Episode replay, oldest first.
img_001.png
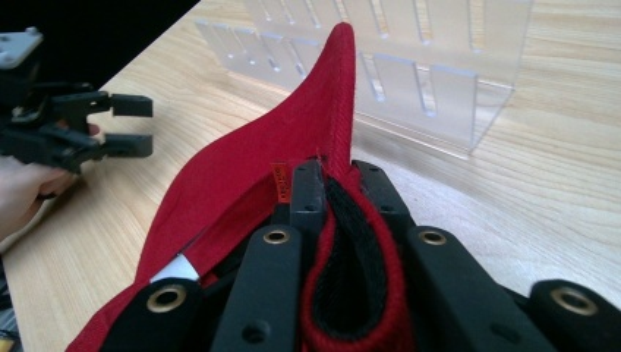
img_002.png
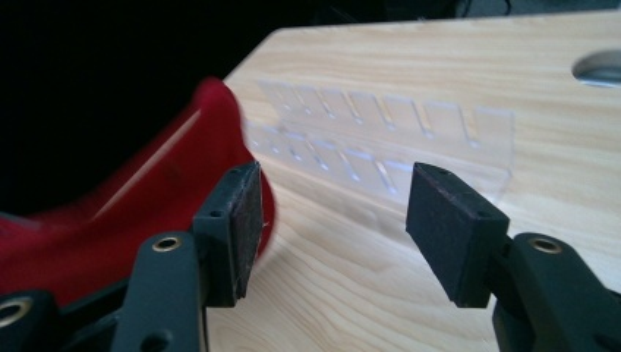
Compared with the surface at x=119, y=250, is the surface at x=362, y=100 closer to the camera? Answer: nope
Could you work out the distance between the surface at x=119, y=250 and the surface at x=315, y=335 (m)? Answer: ~0.153 m
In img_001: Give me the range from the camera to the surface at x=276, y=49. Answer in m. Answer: Roughly 0.267 m from the viewpoint.
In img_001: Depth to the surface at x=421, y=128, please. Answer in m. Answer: Its depth is about 0.227 m.
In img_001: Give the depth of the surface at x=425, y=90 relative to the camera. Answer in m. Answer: Estimated at 0.198 m.
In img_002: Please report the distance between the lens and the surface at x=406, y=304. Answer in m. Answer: About 0.231 m.
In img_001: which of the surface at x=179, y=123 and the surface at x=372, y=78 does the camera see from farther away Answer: Farther: the surface at x=179, y=123
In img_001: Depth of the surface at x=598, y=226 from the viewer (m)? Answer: Depth: 0.166 m.
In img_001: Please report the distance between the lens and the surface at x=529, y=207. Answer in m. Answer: 0.182 m from the camera.
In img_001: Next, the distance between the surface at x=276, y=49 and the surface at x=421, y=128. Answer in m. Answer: 0.136 m or so.
